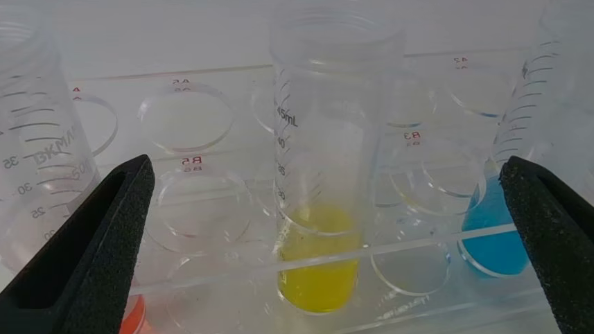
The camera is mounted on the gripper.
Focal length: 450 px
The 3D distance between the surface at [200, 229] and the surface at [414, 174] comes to 4.5 in.
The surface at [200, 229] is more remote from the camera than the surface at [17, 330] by 5.4 in.
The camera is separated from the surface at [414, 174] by 9.3 in.
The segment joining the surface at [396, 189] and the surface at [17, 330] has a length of 7.4 in.
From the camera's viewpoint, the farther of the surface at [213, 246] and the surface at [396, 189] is the surface at [396, 189].
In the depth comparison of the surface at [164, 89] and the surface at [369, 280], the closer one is the surface at [369, 280].
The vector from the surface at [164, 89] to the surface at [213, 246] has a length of 4.3 in.
